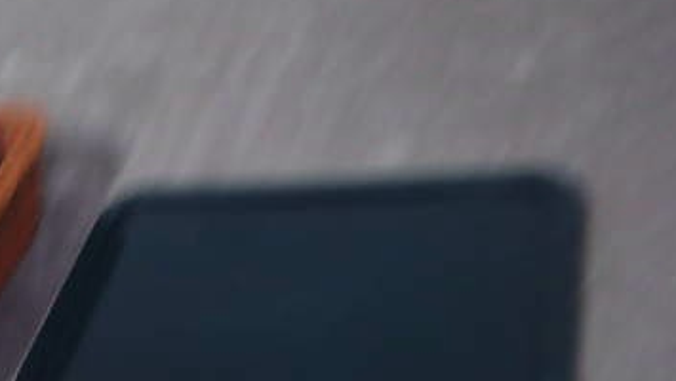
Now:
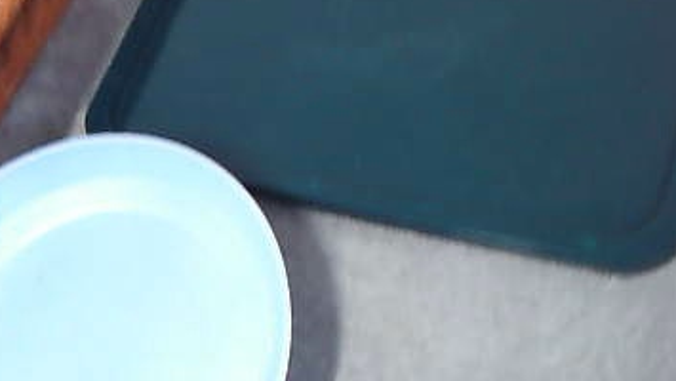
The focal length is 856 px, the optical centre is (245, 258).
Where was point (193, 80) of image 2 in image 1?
[113, 349]
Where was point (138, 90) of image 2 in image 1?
[62, 363]
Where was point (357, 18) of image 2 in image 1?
[255, 282]
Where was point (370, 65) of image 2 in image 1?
[270, 320]
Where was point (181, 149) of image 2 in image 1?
out of view
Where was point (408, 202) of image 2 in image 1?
out of view
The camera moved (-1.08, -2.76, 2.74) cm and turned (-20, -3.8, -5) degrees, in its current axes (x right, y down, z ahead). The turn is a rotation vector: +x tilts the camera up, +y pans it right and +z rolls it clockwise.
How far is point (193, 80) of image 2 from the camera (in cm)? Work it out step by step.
In image 1: (113, 349)
Lens distortion: small
Without the rotation = (113, 349) rotated by (20, 3.8, 5) degrees = (174, 37)
Shift in y = 37 - 80 = -43 px
Pixels from centre = 37 - 258 = -221 px
Depth = (focal length × move down - pixels from centre × move ahead) / shift = (856 × (-2.76) - (-221) × 2.74) / (-43) = (-2362.56 - (-605.54)) / (-43) = -1757.02 / (-43) = 40.9 cm
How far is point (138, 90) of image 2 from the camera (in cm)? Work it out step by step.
In image 1: (62, 363)
Lens distortion: small
Without the rotation = (62, 363) rotated by (20, 3.8, 5) degrees = (123, 47)
Shift in y = 47 - 90 = -43 px
Pixels from centre = 47 - 258 = -211 px
Depth = (focal length × move down - pixels from centre × move ahead) / shift = (856 × (-2.76) - (-211) × 2.74) / (-43) = (-2362.56 - (-578.14)) / (-43) = -1784.42 / (-43) = 41.5 cm
